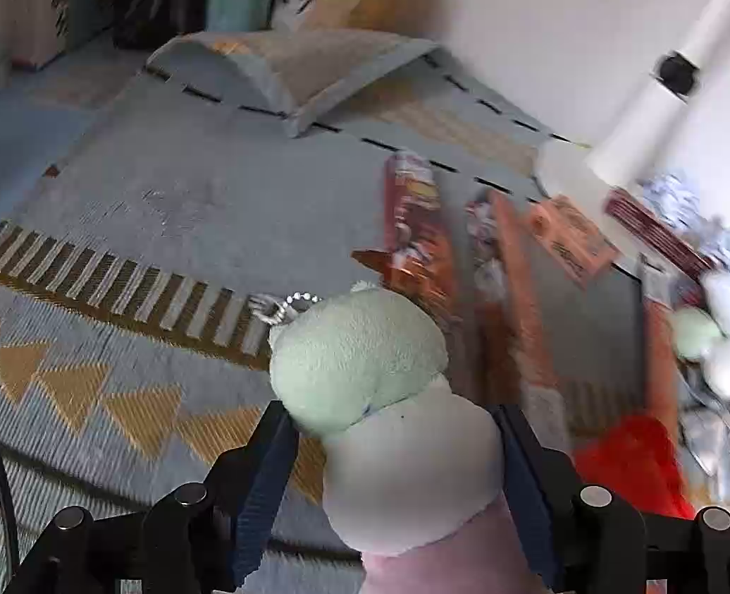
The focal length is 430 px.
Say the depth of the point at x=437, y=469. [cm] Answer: 9.5 cm
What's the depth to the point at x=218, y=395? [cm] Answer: 13.3 cm
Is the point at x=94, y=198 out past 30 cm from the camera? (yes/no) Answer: No
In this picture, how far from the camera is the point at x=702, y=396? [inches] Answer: 7.9 in
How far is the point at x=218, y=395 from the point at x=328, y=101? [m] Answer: 0.187 m
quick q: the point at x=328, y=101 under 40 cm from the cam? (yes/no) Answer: Yes
